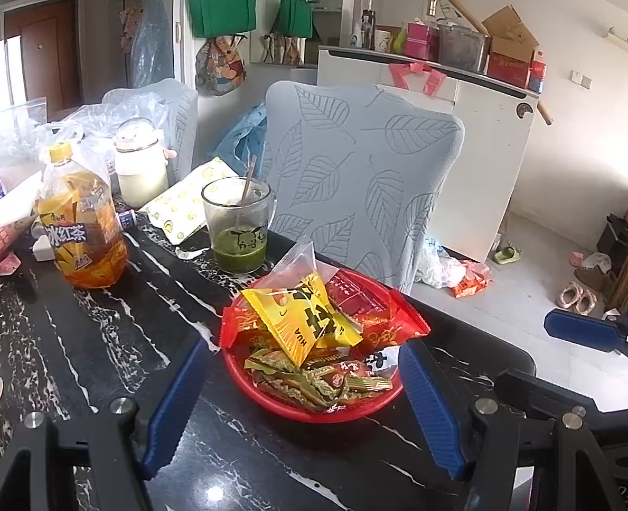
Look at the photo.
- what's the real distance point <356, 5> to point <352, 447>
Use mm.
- Roughly 2116 mm.
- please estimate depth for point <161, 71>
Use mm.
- It's about 1688 mm away.
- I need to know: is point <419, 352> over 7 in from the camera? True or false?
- False
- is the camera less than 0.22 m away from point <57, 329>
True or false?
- False
